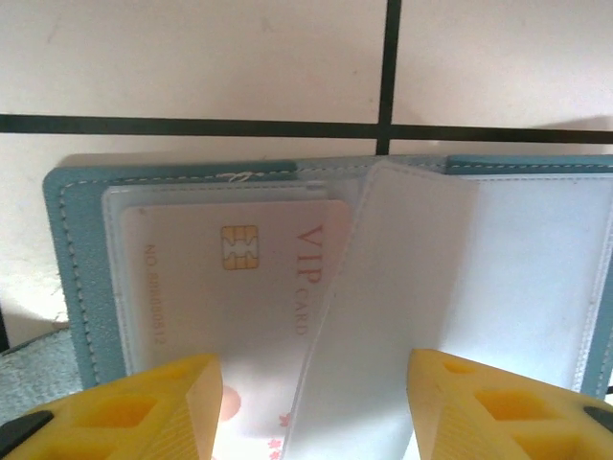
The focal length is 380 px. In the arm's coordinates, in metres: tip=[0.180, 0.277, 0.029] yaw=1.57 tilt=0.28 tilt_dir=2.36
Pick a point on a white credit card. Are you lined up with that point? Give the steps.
White credit card: at (221, 287)
Where the gripper would land: (304, 345)
Gap right in the picture: about -0.021 m
Gap up in the picture: about 0.020 m
Picture right, in the arm's axes = (cos(yaw), sin(yaw)) = (cos(1.57), sin(1.57)) = (0.001, 1.000)
Picture up, in the arm's axes = (-sin(yaw), cos(yaw)) = (-1.000, 0.001)
Move = gap right * picture right + gap up * picture up = -0.021 * (0.001, 1.000) + 0.020 * (-1.000, 0.001) = (-0.020, -0.021) m
Target = tip + move = (0.180, 0.277) + (-0.020, -0.021) = (0.160, 0.256) m
Distance to move = sqrt((-0.020)^2 + (-0.021)^2) = 0.029 m
Lined up (within 0.02 m)? 0.029 >= 0.02, so no
